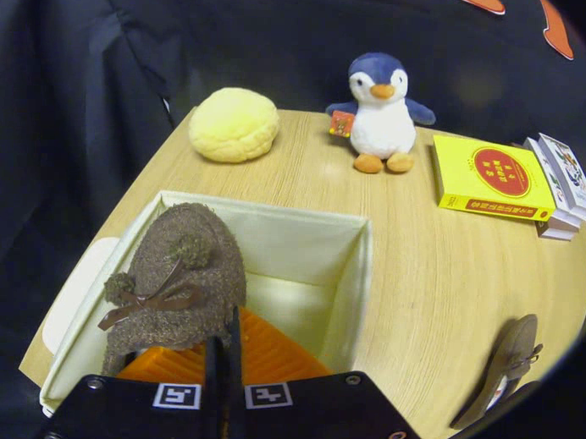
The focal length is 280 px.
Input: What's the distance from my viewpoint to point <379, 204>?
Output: 44.2cm from the camera.
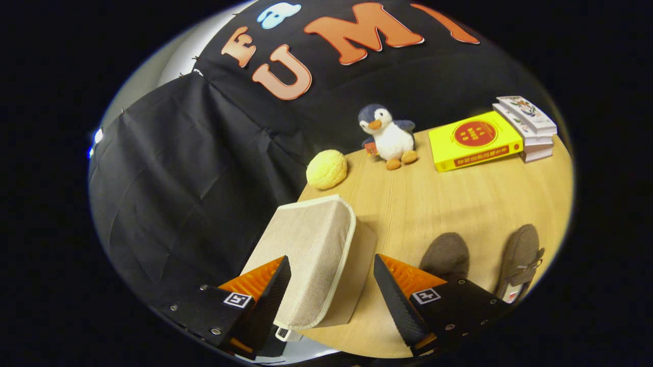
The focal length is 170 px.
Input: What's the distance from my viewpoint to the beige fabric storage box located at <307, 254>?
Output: 21.2cm from the camera.
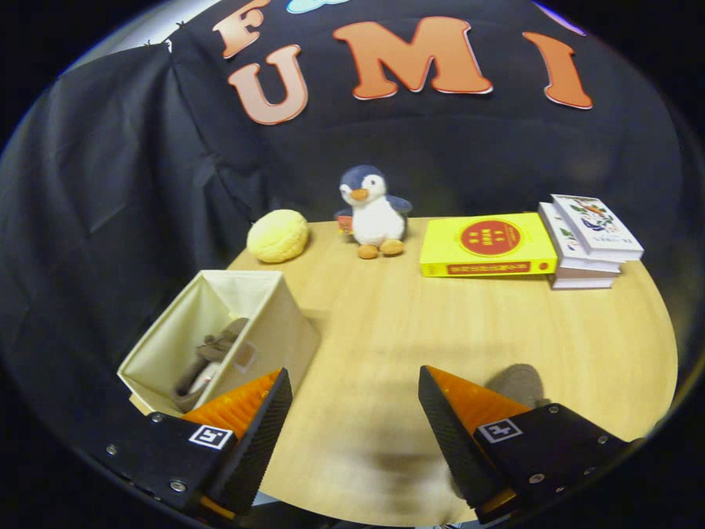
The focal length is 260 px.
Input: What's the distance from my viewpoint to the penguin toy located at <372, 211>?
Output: 54.7cm from the camera.
